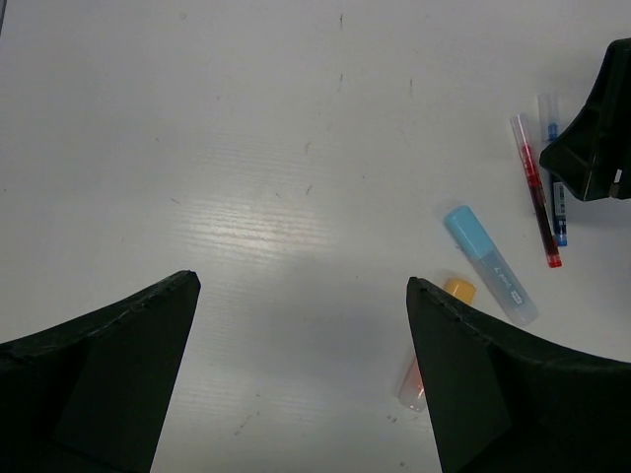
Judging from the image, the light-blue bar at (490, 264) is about 12 cm long.
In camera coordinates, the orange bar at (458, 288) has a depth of 33 cm.
